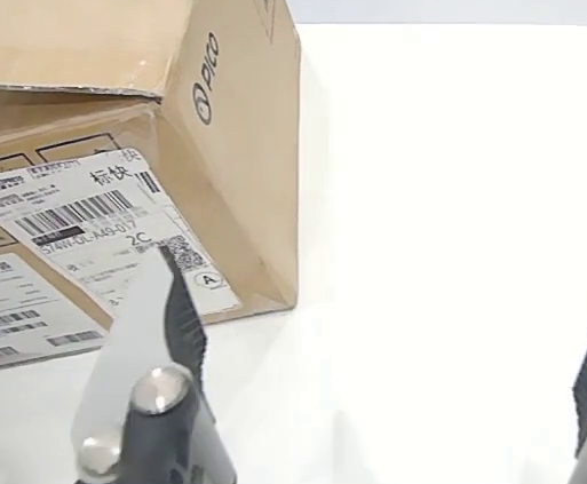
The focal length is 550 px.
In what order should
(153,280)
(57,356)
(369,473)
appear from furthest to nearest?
(57,356)
(369,473)
(153,280)

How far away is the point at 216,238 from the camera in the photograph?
290 millimetres

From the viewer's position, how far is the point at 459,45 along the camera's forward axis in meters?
0.435

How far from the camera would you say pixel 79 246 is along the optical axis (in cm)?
29.0

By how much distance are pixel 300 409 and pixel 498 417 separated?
0.104 m

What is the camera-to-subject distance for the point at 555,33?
15.96 inches

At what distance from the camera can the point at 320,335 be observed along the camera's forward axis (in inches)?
12.90

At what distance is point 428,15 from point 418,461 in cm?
155.6

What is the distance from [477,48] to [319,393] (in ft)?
0.970

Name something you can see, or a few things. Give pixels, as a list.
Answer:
- box (52, 87)

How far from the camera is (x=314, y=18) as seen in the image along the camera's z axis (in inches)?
69.15

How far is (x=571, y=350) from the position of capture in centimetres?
26.9

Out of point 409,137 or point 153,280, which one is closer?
point 153,280

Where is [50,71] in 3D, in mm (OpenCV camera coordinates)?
(-89, -62, 224)

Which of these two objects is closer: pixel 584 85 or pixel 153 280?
pixel 153 280

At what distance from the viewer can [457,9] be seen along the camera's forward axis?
155.9 centimetres

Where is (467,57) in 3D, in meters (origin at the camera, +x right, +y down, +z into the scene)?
(0.136, -0.145, 0.424)

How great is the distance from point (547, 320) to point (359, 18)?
5.160ft
